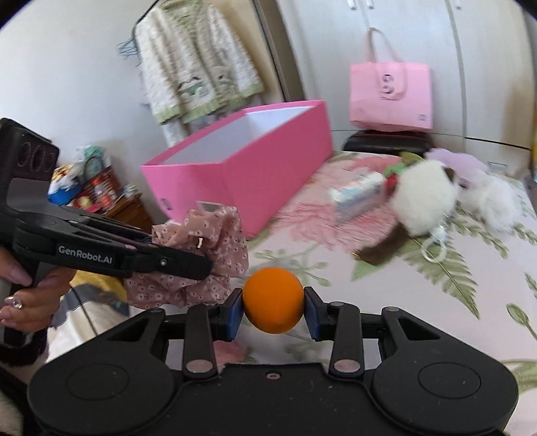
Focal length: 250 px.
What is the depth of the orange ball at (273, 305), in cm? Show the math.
Actual span ≈ 3.5 cm
Edge pixels: (273, 267), (273, 333)
Apparent span = 333 − 267 = 66 px
Distance = focal length × actual span / apparent span = 250 × 3.5 / 66 = 13.3 cm
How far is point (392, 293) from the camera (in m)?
0.202
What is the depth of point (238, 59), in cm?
97.8
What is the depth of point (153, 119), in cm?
139.1
